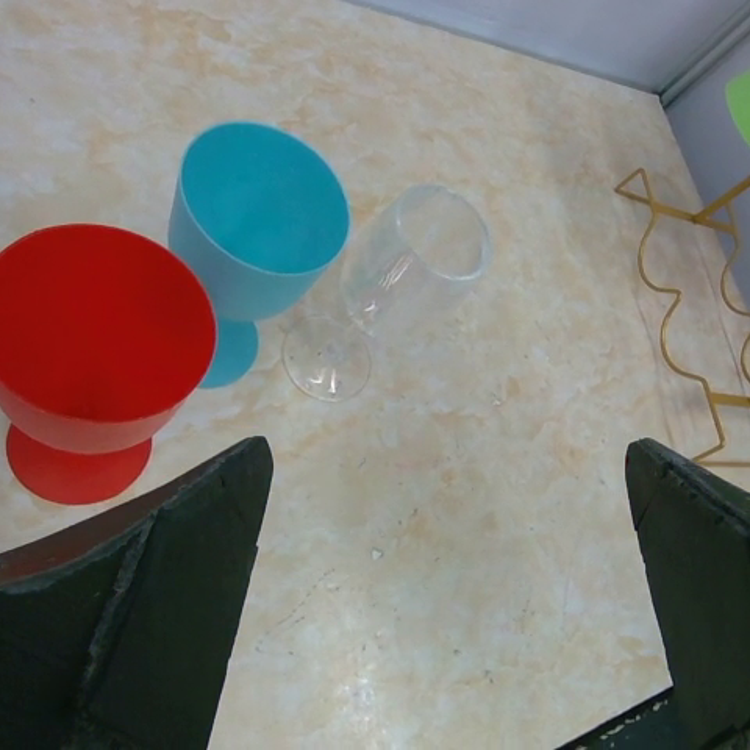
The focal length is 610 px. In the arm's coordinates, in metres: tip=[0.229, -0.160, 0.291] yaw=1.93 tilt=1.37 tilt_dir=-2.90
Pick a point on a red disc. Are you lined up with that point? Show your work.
Red disc: at (64, 477)
Where the gripper would land if lowered straight down: (228, 590)
Gap right in the picture: about -0.101 m
Gap up in the picture: about 0.053 m
Picture right, in the arm's axes = (cos(yaw), sin(yaw)) = (cos(1.93), sin(1.93)) = (-0.352, 0.936)
Picture up, in the arm's axes = (-sin(yaw), cos(yaw)) = (-0.936, -0.352)
Move = gap right * picture right + gap up * picture up = -0.101 * (-0.352, 0.936) + 0.053 * (-0.936, -0.352) = (-0.014, -0.113) m
Goal = tip + move = (0.229, -0.160) + (-0.014, -0.113) = (0.215, -0.273) m
Length of the move = sqrt((-0.014)^2 + (-0.113)^2) = 0.114 m
Lined up (within 0.02 m)? 0.114 >= 0.02, so no
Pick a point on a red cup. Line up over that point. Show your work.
Red cup: at (91, 324)
Where the gripper would land if lowered straight down: (228, 590)
Gap right in the picture: about -0.098 m
Gap up in the picture: about 0.094 m
Picture right, in the arm's axes = (cos(yaw), sin(yaw)) = (cos(1.93), sin(1.93)) = (-0.352, 0.936)
Picture up, in the arm's axes = (-sin(yaw), cos(yaw)) = (-0.936, -0.352)
Move = gap right * picture right + gap up * picture up = -0.098 * (-0.352, 0.936) + 0.094 * (-0.936, -0.352) = (-0.053, -0.125) m
Goal = tip + move = (0.229, -0.160) + (-0.053, -0.125) = (0.176, -0.285) m
Length of the move = sqrt((-0.053)^2 + (-0.125)^2) = 0.136 m
Already lined up (within 0.02 m)? 0.136 >= 0.02, so no
